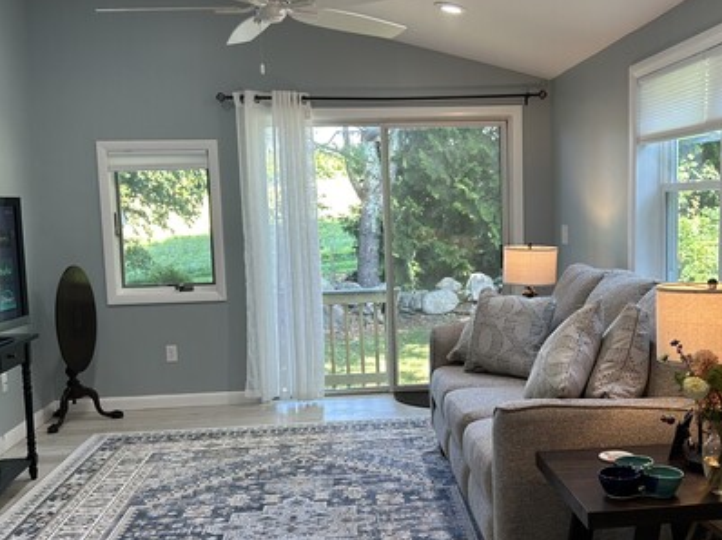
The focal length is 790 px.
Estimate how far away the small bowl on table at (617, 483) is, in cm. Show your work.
Endpoints: (598, 479), (643, 479)
Physical size ≈ 11.7 cm
Size in pixels = 643 - 598 = 45 px
Depth = focal length · physical size / size in pixels = 790 · 11.7 / 45 = 205.4 cm
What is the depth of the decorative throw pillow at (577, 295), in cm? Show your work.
Endpoints: (596, 267), (552, 326)
Physical size ≈ 37.3 cm
Size in pixels = √((596 - 552)² + (326 - 267)²) = 74 px
Depth = focal length · physical size / size in pixels = 790 · 37.3 / 74 = 398.2 cm
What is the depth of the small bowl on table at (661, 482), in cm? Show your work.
Endpoints: (643, 477), (683, 477)
Physical size ≈ 10.5 cm
Size in pixels = 683 - 643 = 40 px
Depth = focal length · physical size / size in pixels = 790 · 10.5 / 40 = 207.4 cm
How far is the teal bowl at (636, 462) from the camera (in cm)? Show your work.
Endpoints: (615, 459), (654, 464)
Physical size ≈ 11.0 cm
Size in pixels = √((654 - 615)² + (464 - 459)²) = 39 px
Depth = focal length · physical size / size in pixels = 790 · 11.0 / 39 = 222.8 cm
